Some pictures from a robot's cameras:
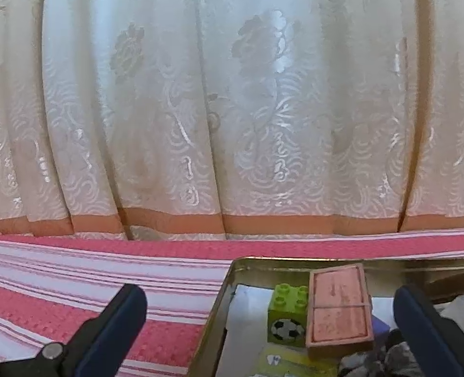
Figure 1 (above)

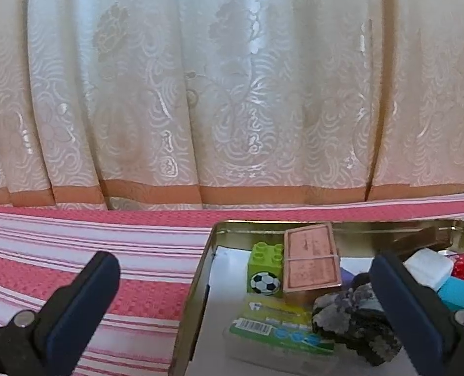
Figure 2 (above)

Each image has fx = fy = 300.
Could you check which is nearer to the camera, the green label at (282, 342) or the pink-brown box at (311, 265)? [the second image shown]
the green label
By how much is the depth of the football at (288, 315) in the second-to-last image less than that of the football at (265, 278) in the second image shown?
4.8 cm
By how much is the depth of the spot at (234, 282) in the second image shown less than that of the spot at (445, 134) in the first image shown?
6.5 cm
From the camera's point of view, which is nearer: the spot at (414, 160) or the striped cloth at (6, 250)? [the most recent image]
the striped cloth at (6, 250)
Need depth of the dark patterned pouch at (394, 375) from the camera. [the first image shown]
10.7 cm
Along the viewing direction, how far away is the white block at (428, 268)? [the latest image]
19.9 cm
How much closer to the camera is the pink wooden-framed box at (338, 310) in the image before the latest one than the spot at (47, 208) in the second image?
26.0 cm
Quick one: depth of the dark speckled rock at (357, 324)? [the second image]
15.6 cm
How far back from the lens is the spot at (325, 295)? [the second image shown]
19.8 cm
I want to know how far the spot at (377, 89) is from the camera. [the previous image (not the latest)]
34.6 cm
